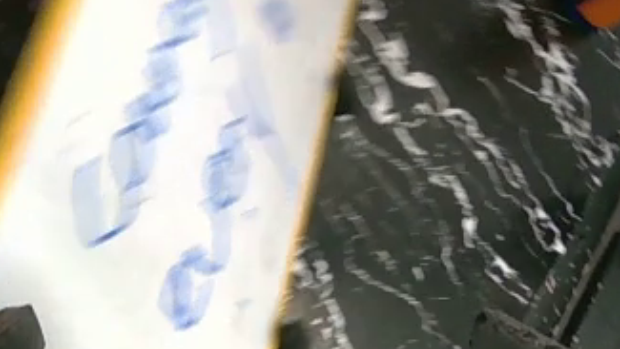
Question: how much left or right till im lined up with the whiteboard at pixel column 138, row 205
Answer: 4.1 cm to the left

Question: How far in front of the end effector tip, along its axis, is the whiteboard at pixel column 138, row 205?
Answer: About 9.3 cm

